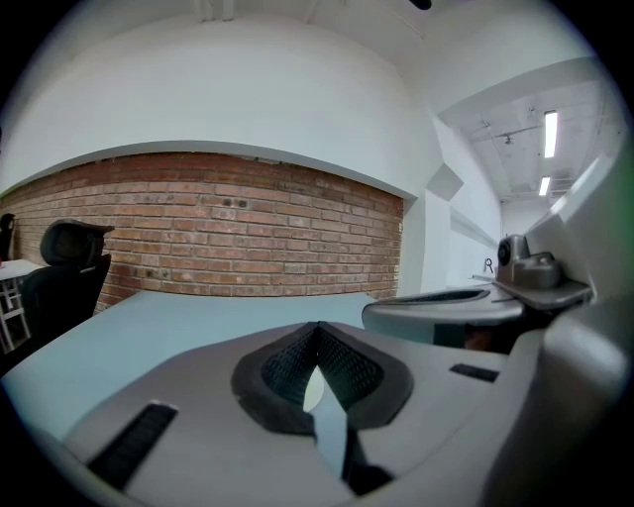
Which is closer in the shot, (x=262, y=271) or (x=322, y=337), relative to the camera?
(x=322, y=337)

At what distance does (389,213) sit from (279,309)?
2.949ft

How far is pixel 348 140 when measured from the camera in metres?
0.642

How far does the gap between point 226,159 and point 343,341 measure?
2.673 feet

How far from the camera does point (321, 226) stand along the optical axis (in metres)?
0.768

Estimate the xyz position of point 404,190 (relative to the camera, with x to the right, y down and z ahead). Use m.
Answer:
(0.542, -0.380, 0.808)

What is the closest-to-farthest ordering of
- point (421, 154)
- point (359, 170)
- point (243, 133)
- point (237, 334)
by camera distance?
point (237, 334)
point (243, 133)
point (359, 170)
point (421, 154)

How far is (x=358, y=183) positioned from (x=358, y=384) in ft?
3.086

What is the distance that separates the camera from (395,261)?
0.992 meters

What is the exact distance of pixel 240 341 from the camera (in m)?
0.076

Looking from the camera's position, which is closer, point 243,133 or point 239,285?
point 243,133

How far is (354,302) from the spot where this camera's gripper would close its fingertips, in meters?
0.653

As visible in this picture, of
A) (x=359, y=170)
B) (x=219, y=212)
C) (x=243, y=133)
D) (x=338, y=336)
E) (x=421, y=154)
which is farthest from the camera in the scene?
(x=421, y=154)

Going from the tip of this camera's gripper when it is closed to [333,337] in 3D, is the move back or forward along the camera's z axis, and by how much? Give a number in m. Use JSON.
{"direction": "back", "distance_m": 0.023}

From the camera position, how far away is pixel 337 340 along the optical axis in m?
0.083

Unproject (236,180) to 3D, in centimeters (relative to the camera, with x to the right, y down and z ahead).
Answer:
(-36.9, -32.7, 59.7)

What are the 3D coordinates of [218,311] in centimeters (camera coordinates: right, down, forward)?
(-36.4, 22.1, 47.3)

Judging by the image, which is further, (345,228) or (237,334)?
(345,228)

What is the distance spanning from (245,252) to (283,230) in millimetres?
205

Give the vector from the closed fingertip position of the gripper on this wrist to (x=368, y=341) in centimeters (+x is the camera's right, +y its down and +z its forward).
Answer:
(2.2, -0.1, -3.2)

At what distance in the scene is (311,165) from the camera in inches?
25.90

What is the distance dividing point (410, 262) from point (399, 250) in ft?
0.403

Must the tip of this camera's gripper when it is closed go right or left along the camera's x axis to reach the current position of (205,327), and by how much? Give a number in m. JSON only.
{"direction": "left", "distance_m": 0.344}

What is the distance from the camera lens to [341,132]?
24.61 inches

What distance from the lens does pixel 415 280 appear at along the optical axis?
0.883 m

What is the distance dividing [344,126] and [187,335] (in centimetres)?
106.0

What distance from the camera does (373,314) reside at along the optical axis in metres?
0.092
